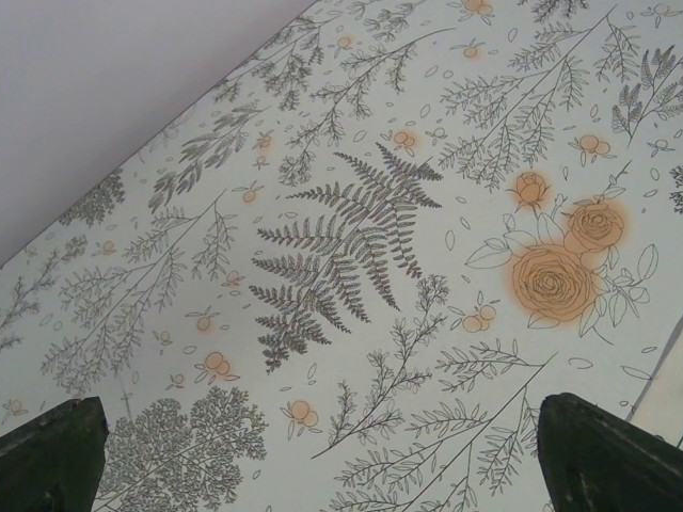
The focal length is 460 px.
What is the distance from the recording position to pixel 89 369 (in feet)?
0.92

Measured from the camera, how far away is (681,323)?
238 mm

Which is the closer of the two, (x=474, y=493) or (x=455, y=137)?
(x=474, y=493)

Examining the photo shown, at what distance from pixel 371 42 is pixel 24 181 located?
26.3 centimetres

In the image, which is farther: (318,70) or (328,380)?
(318,70)

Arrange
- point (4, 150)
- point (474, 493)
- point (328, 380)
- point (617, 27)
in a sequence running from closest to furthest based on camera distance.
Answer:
1. point (474, 493)
2. point (328, 380)
3. point (4, 150)
4. point (617, 27)

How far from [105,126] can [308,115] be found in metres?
0.14

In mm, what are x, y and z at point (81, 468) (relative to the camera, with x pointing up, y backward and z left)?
(-40, -84, 49)

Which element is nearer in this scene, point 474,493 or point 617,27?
point 474,493

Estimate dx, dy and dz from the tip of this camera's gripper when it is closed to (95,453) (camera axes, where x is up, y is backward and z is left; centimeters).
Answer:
(-0.6, 0.6, 4.5)

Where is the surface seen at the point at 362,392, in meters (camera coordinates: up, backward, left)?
(-0.074, -0.252, -0.011)

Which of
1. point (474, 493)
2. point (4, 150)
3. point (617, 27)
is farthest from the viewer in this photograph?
point (617, 27)

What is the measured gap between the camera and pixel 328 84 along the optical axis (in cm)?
32.5

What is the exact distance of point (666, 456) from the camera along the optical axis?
0.220 feet

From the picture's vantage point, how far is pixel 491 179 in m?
0.28

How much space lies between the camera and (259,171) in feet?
1.02

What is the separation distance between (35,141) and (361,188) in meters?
0.22

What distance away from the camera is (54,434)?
2.98 inches

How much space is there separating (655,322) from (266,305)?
0.676ft

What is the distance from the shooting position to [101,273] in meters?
0.30

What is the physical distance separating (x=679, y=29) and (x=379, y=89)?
0.18 meters

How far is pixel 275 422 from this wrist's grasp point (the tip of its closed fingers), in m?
0.17

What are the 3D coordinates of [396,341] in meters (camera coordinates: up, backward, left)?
(-0.047, -0.257, -0.030)

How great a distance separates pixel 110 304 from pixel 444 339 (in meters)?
0.21

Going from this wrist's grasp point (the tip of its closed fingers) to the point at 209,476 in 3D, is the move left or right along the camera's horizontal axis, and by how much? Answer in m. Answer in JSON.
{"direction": "left", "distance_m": 0.068}

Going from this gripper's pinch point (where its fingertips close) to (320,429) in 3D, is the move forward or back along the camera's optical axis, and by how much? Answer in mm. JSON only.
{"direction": "forward", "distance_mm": 153}

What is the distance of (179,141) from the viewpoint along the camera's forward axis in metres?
0.33
